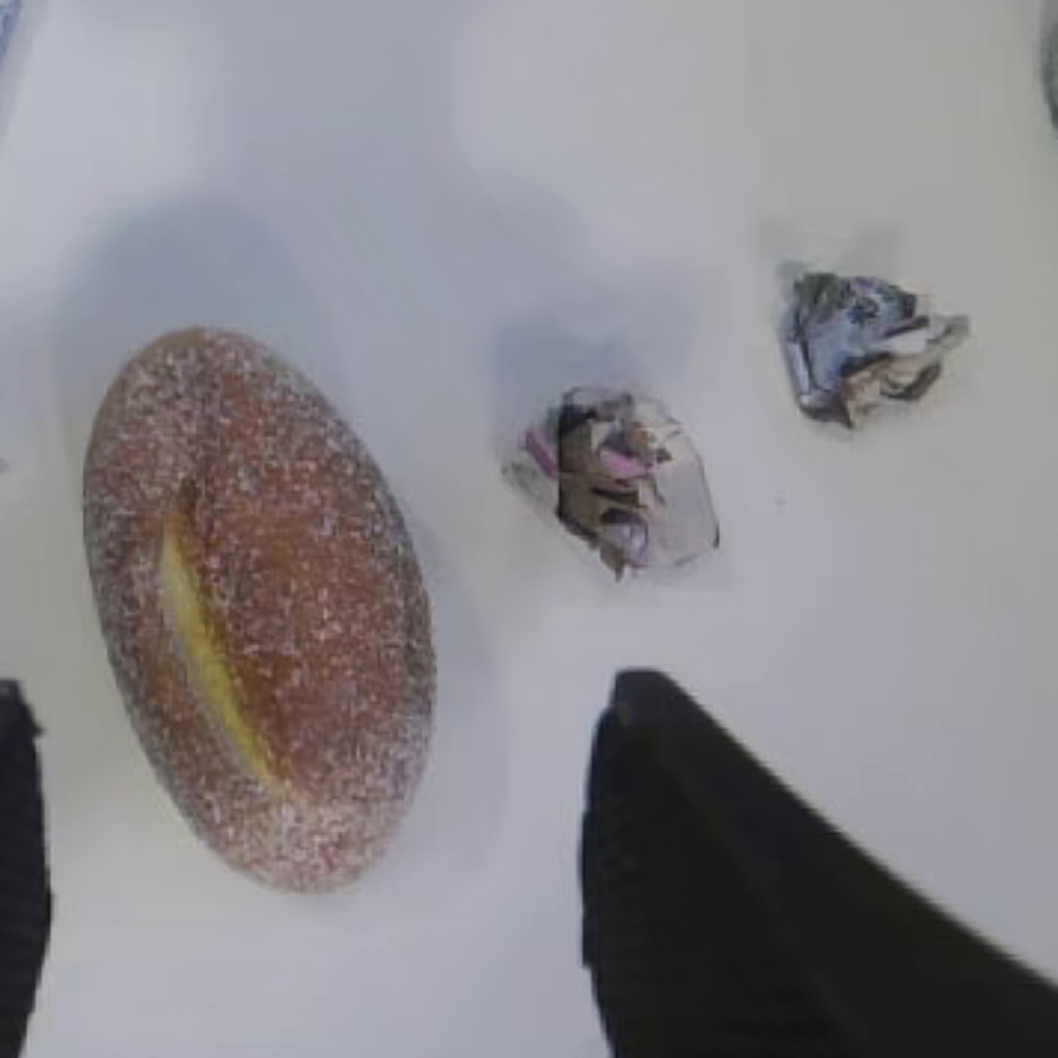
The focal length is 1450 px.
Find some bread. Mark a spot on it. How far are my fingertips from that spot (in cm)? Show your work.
Where the fingertips would meet: at (307, 716), depth ≈ 12.1 cm
Bread: at (263, 601), depth ≈ 26.1 cm
Forward = object depth - fingertip depth = 26.1 - 12.1 = 14.0 cm
Right of the fingertips ≈ -0.9 cm
Down from the fingertips ≈ 0.9 cm
Straight-line distance = sqrt(forward^2 + right^2 + down^2) = sqrt(14.0^2 + (-0.9)^2 + 0.9^2) = 14.1 cm
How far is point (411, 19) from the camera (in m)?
0.340
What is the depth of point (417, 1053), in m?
0.324
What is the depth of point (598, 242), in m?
0.347
